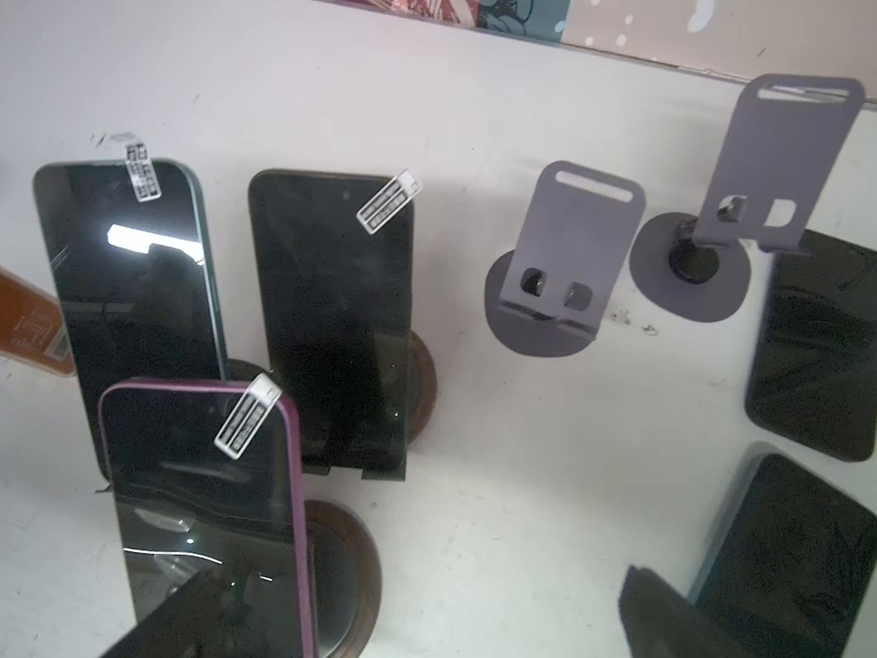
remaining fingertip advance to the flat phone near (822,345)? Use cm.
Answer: Around 18.1 centimetres.
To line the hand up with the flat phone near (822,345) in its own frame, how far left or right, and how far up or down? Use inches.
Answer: Right: 10.5 inches / down: 1.1 inches.
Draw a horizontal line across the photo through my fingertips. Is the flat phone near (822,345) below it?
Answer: No.
